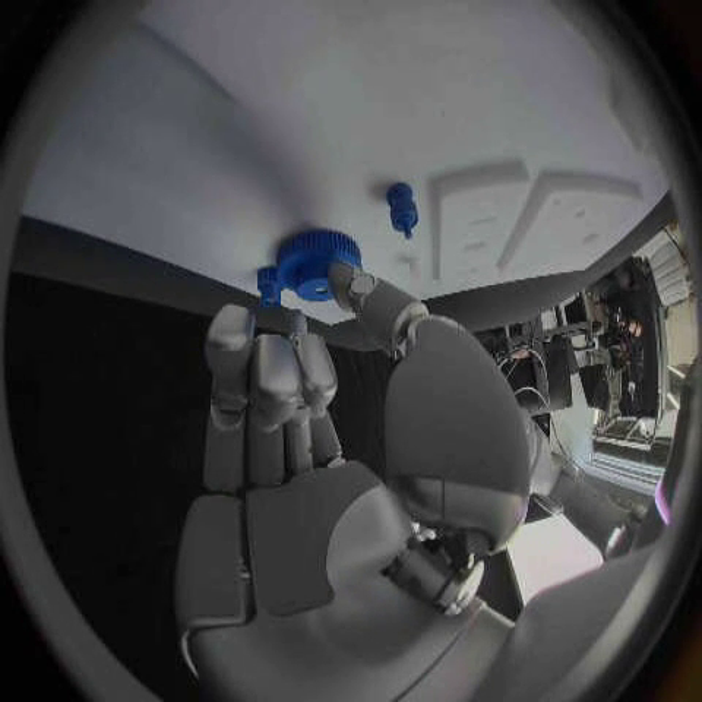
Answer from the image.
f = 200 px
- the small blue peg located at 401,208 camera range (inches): 3.2
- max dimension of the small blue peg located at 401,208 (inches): 0.9
